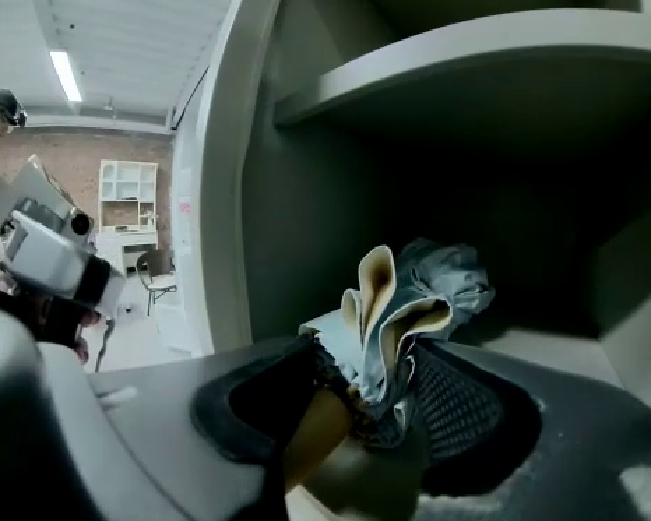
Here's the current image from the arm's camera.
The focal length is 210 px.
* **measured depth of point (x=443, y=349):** 0.08 m
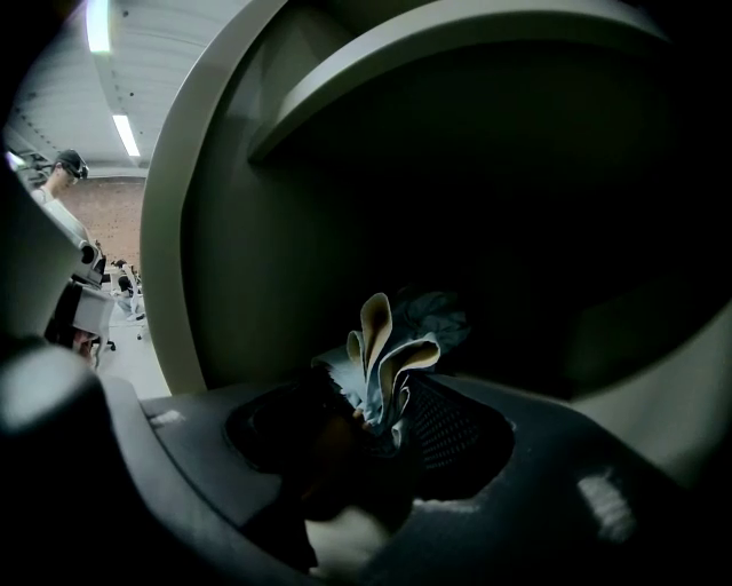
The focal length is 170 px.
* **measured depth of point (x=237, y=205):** 0.10 m
